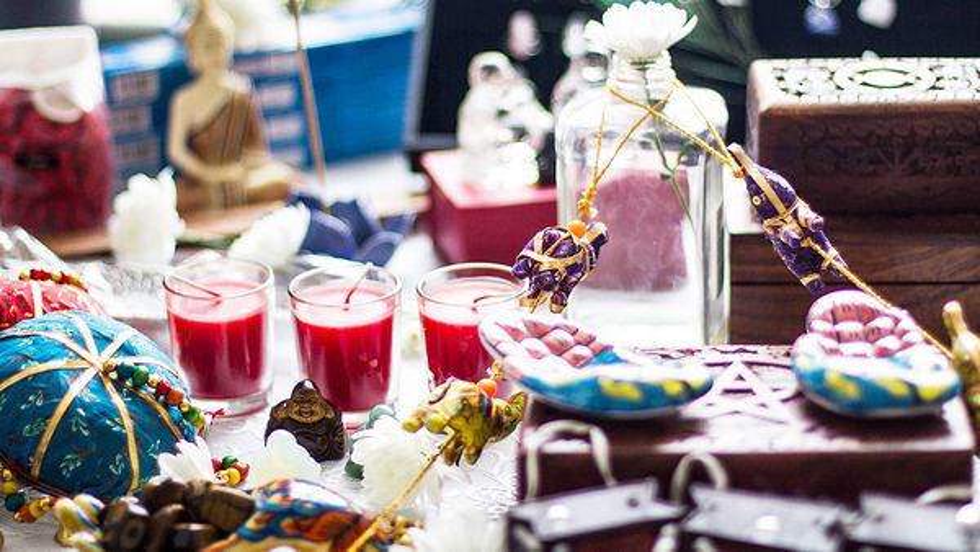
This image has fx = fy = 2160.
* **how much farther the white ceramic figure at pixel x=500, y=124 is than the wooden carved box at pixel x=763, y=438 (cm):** 37.8
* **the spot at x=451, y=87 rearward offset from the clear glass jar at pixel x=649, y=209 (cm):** 26.1
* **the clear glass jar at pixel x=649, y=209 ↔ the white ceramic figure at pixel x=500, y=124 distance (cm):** 16.3
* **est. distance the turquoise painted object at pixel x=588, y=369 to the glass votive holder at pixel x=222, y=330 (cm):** 25.2
